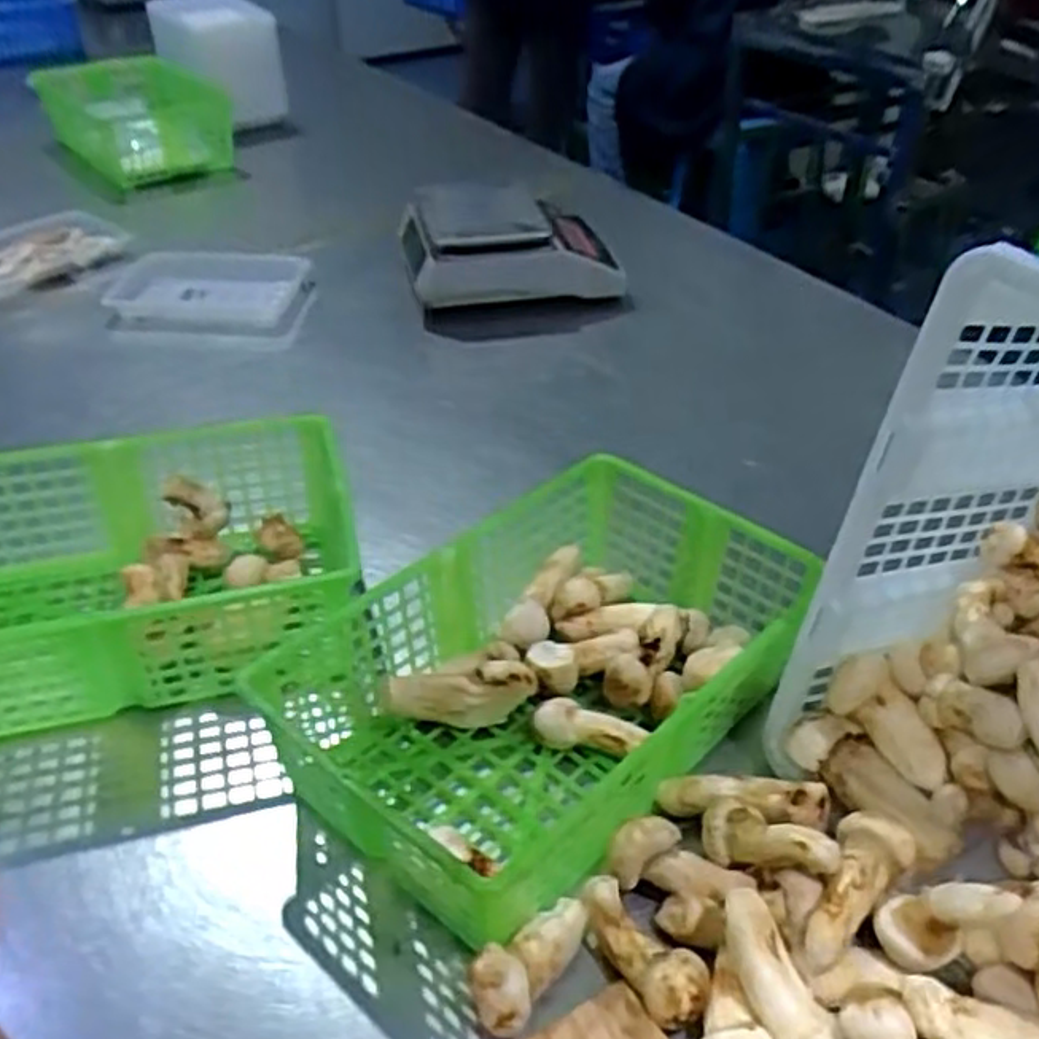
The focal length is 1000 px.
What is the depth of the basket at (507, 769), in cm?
66.1
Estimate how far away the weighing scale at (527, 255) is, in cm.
121.2
